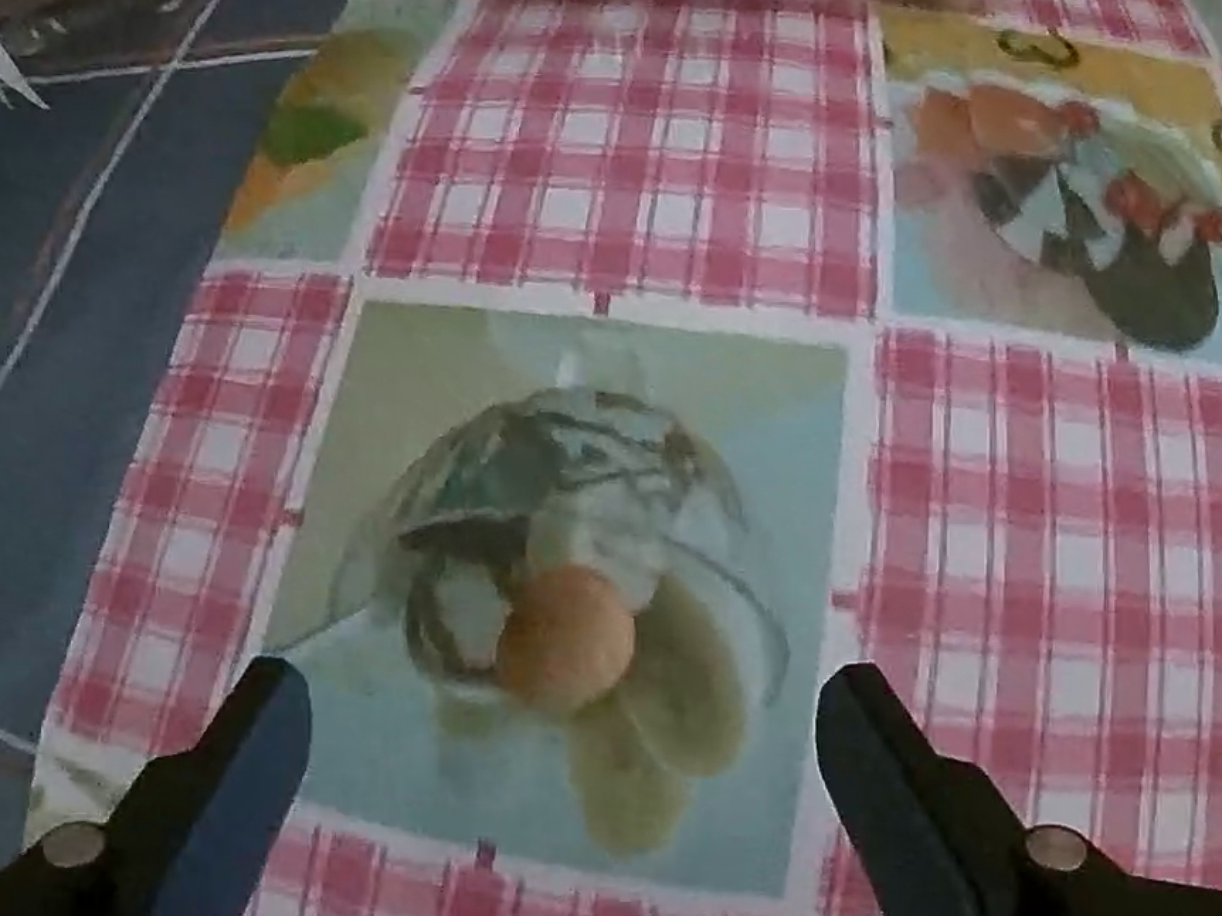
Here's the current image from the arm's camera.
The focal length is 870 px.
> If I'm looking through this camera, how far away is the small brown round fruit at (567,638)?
Somewhere near 15.0 centimeters.
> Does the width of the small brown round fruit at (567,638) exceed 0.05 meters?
no
